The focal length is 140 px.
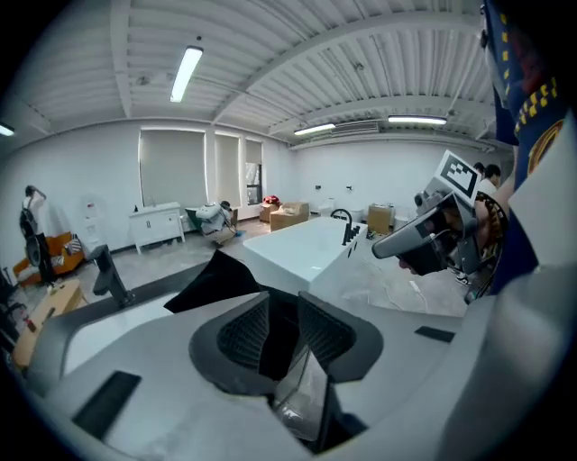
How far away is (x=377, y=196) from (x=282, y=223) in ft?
10.07

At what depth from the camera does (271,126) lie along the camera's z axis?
11.967 ft

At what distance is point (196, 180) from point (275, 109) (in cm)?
261.2

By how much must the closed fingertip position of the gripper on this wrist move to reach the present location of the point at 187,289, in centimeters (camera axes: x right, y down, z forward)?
(-26.0, 10.7, 17.9)

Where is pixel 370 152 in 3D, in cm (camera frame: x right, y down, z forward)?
(255.6, -228.7, 343.8)

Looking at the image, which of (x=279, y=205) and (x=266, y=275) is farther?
(x=279, y=205)

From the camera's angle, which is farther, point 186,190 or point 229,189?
point 229,189

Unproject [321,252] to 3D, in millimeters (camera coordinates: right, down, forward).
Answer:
(271, 191, 1010)

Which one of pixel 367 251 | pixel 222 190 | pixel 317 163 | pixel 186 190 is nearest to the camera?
pixel 367 251

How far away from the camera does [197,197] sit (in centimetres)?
306.3

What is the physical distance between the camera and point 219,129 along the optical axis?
2.94 m

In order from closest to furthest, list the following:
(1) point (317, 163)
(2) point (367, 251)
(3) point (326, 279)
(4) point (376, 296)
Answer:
(3) point (326, 279) → (4) point (376, 296) → (2) point (367, 251) → (1) point (317, 163)

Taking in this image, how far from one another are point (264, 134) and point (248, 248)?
13.468 feet

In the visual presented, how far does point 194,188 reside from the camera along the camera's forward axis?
9.659ft

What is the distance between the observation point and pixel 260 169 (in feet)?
14.54

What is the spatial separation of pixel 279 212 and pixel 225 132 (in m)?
2.69

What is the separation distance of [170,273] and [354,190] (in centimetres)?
496.6

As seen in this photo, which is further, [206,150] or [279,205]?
[279,205]

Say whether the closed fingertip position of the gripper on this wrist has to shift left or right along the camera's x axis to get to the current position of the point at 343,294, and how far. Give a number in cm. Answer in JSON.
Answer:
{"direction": "right", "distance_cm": 61.0}

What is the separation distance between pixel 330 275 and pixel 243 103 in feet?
11.76

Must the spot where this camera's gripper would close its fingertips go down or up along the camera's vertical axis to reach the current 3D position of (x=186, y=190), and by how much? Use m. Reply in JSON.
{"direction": "up", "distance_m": 0.956}

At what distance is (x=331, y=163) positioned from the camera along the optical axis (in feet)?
14.20

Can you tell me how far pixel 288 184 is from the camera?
5241 mm

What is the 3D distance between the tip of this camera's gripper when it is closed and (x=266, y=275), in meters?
0.96

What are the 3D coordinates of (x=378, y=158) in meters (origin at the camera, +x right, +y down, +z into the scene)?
(2.747, -2.053, 3.341)

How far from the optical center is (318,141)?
4034 mm

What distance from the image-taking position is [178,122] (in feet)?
7.17
